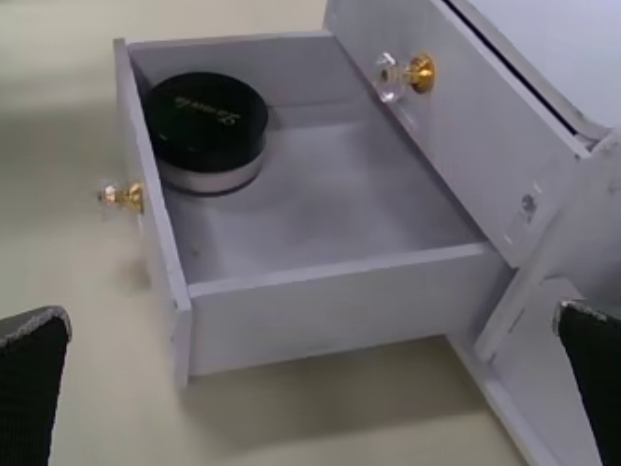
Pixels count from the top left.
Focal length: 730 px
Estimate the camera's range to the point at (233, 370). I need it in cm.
I'd say 27.0 centimetres.
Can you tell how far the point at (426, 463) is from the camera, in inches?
It's 10.2 inches away.
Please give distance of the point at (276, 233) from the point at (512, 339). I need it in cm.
Best guess: 10.2 centimetres.
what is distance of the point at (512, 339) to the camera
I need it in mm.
It's about 263 millimetres away.
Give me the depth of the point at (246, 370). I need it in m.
Approximately 0.271 metres.
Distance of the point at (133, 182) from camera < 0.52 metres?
yes
